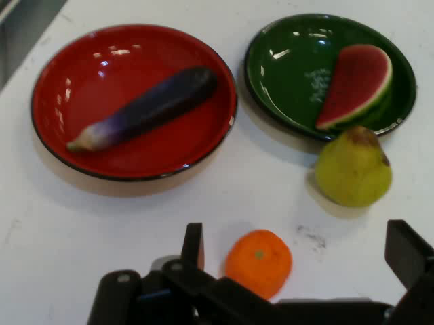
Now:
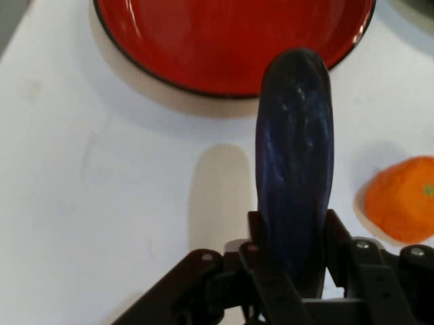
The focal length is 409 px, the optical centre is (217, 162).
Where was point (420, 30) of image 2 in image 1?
[275, 141]
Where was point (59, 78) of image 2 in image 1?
out of view
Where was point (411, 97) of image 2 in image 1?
[265, 189]
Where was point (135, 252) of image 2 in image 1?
[36, 314]
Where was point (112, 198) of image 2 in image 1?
[23, 270]
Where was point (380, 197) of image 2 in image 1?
[229, 262]
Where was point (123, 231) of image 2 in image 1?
[28, 297]
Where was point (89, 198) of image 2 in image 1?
[4, 270]
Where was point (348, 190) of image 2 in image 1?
[214, 260]
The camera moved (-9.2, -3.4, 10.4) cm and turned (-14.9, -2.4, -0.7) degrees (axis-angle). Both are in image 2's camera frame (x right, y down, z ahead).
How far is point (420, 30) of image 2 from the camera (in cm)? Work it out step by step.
In image 1: (275, 141)
Lens distortion: small
With the camera's turn undone = (275, 141) rotated by (14.9, 2.4, 0.7) degrees = (297, 31)
Shift in x = 297 − 420 = -123 px
Pixels from centre = 297 − 217 = 80 px
Depth = (focal length × move right − pixels from centre × move ahead) ÷ shift = (409 × (-9.2) − 80 × 10.4) ÷ (-123) = (-3762.8 − 832) ÷ (-123) = -4594.8 ÷ (-123) = 37.4 cm
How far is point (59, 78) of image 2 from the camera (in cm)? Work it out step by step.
In image 1: out of view, so can't triangulate
Depth by eye ≈ 36.1 cm
